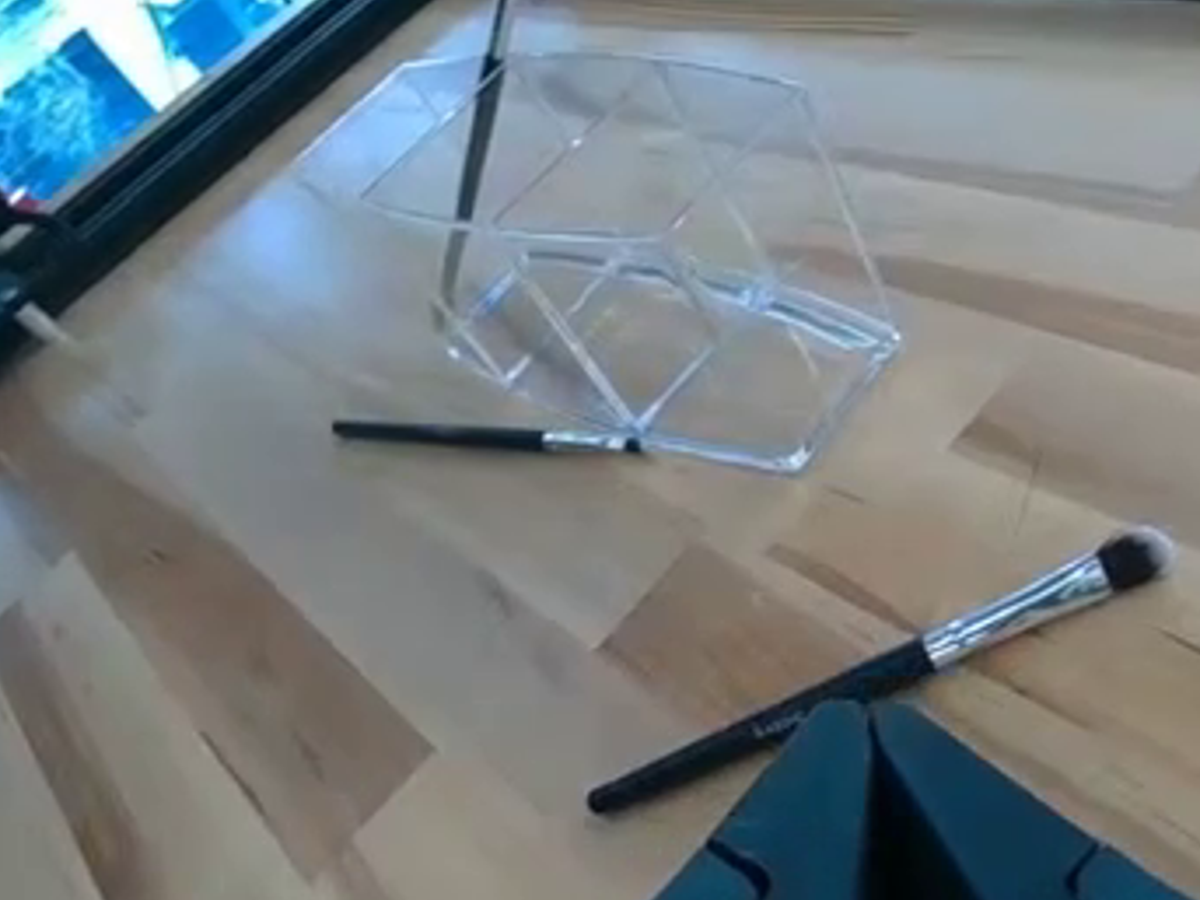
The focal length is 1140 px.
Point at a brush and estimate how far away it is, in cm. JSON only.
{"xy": [1128, 562], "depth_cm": 23.3}
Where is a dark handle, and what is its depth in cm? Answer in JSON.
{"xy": [897, 670], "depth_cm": 24.1}
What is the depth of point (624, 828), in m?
0.248
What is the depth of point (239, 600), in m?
0.361
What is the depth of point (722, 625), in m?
0.274
